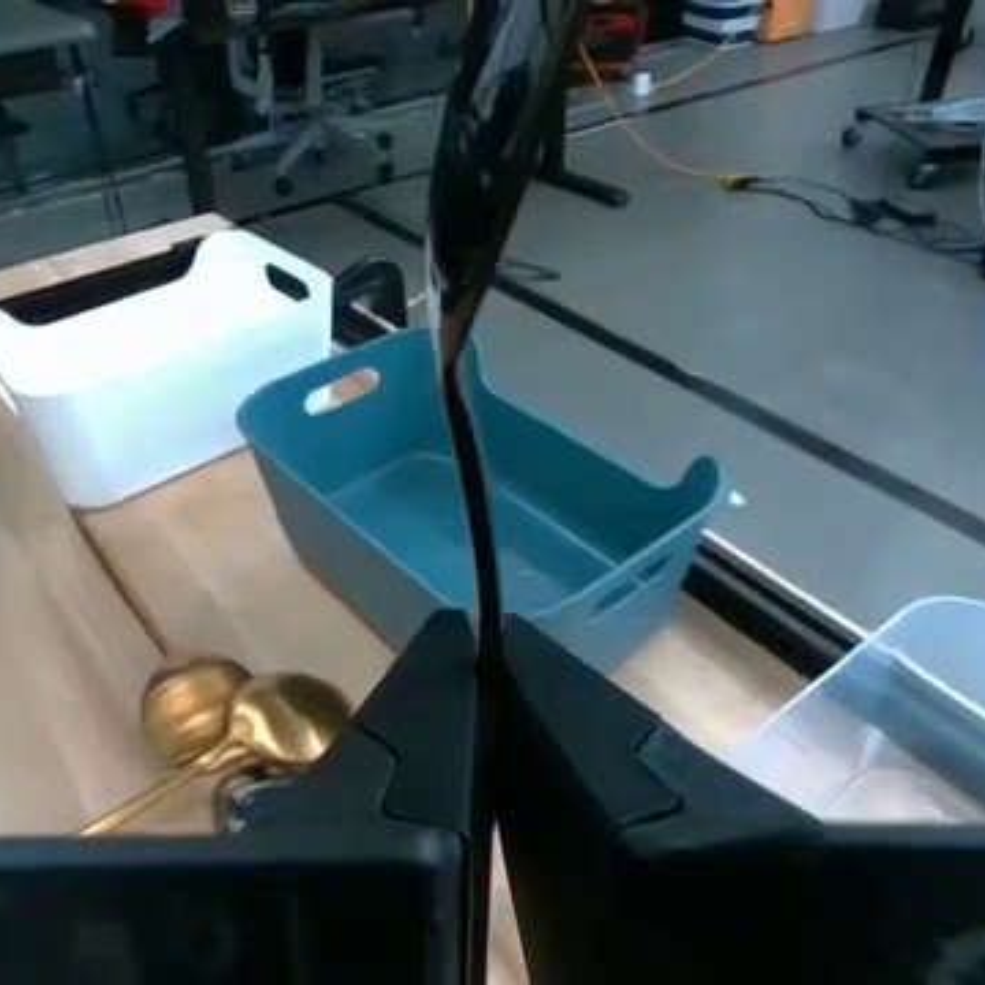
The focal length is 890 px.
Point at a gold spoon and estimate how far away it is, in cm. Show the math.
Pixel: (187, 693)
Edge pixels: (163, 753), (210, 657)
Size in the image = √((210 - 163)² + (753 - 657)²) = 107 px
Real size ≈ 4.4 cm
Distance from the camera = focal length × real size / size in the image = 890 × 4.4 / 107 = 36.6 cm
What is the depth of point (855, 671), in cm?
31.0
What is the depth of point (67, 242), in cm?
306.3
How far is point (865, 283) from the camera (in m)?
2.517
